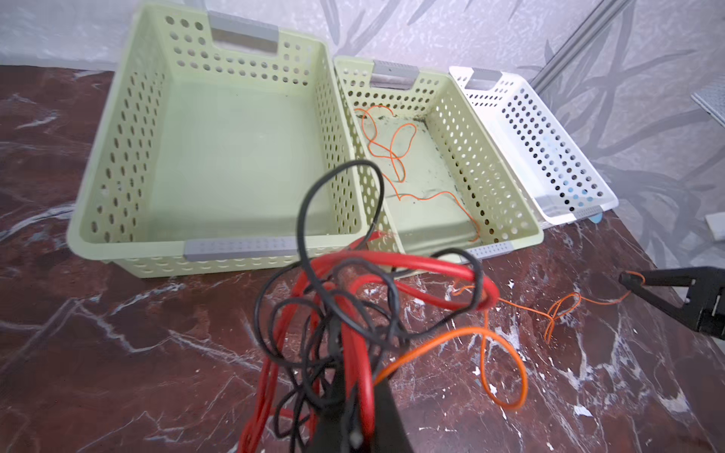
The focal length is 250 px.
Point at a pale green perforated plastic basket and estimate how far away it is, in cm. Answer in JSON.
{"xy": [222, 129], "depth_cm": 33.1}
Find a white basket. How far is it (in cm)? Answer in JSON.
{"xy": [567, 191], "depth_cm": 47.5}
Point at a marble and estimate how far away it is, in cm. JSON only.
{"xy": [132, 359], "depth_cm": 20.9}
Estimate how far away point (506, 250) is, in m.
0.282
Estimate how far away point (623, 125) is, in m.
0.586
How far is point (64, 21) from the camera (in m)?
0.302
